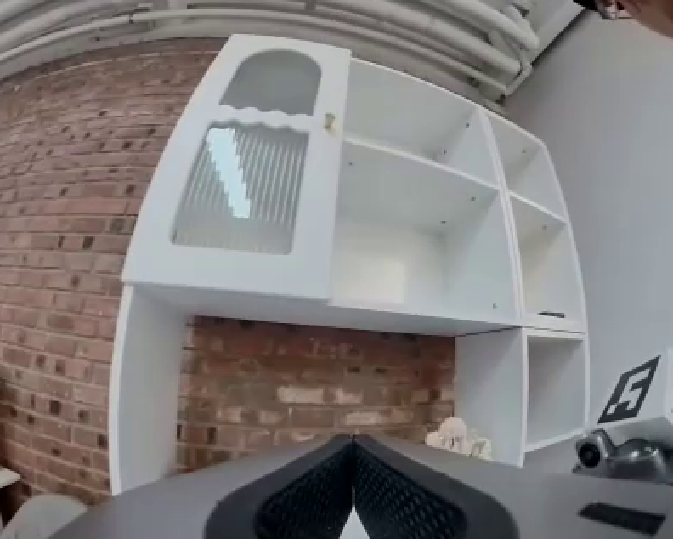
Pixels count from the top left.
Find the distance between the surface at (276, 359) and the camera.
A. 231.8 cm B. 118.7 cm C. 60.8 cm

C

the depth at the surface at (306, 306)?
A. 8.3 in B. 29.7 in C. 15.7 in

C

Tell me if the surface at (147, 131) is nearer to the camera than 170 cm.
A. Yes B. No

A

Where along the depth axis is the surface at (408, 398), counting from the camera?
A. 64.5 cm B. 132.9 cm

A

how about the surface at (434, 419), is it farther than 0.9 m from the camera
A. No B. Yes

A

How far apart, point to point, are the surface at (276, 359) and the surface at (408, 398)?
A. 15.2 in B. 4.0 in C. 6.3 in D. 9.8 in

A

